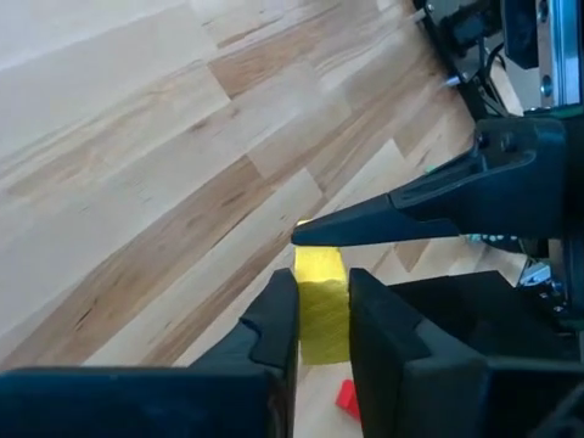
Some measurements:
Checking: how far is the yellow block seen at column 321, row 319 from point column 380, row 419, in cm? 2.9 centimetres.
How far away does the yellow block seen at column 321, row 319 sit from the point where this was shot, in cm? 9.8 centimetres.
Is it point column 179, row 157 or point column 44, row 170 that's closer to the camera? Point column 44, row 170.
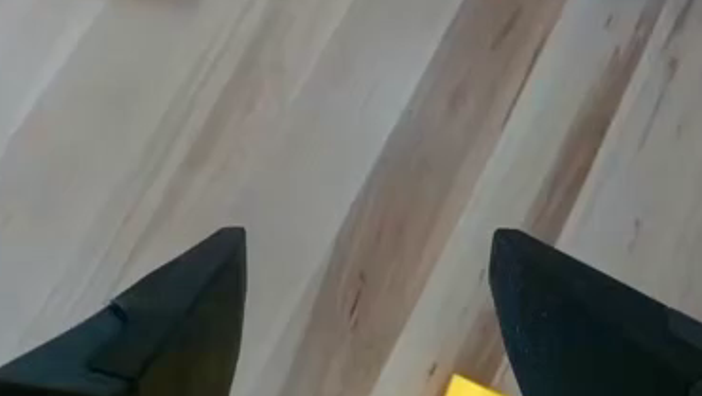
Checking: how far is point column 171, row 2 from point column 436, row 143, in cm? 13.2 centimetres.
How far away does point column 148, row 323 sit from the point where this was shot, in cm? 7.0 centimetres.
